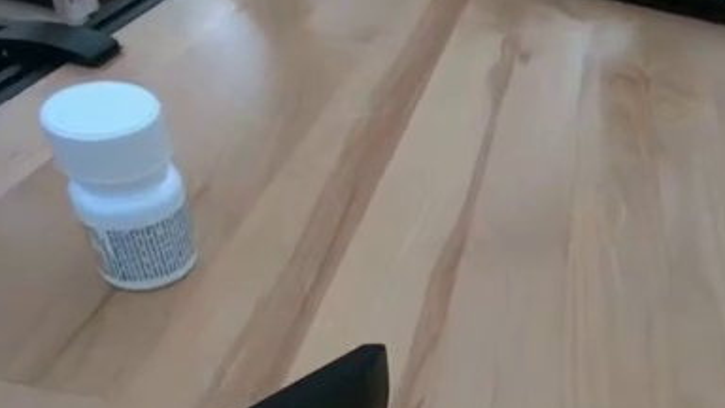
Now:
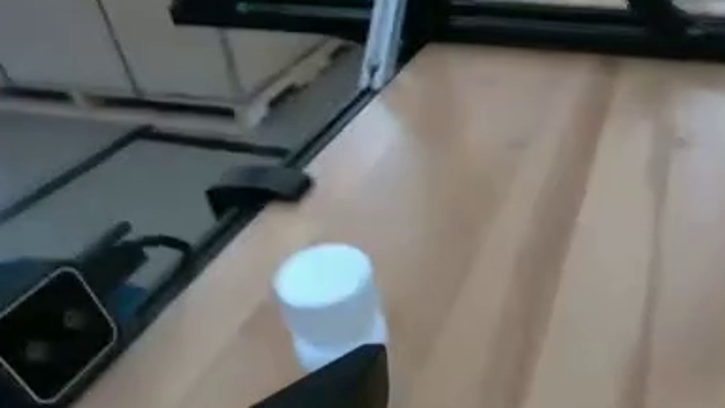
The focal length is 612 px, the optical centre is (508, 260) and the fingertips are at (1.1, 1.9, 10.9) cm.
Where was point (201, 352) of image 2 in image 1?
out of view
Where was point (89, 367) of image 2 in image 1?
out of view
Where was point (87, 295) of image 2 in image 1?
out of view
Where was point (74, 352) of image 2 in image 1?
out of view
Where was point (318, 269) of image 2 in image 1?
[96, 99]
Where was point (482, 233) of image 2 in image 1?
[311, 116]
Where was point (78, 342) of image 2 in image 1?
out of view
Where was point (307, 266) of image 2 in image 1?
[83, 95]
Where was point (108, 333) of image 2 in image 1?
out of view
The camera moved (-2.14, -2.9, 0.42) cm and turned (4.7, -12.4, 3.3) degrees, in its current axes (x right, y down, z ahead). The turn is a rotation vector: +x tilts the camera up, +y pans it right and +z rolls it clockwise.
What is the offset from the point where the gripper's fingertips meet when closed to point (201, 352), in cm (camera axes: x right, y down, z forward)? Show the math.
Same point in image 1: out of view, so can't triangulate
Estimated depth ~ 27.4 cm
Right of the camera ~ -13.9 cm
Down from the camera ~ 4.1 cm
From the fingertips = (right, down, depth) - fingertips = (-13.9, 4.1, 27.4) - (1.1, 1.9, 10.9) = (-15.0, 2.2, 16.5) cm
Between the fingers? no
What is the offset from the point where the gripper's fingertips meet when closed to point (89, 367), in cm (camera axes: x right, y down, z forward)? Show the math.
Same point in image 1: out of view, so can't triangulate
Estimated depth ~ 25.3 cm
Right of the camera ~ -17.5 cm
Down from the camera ~ 4.5 cm
From the fingertips = (right, down, depth) - fingertips = (-17.5, 4.5, 25.3) - (1.1, 1.9, 10.9) = (-18.6, 2.6, 14.4) cm
Between the fingers? no
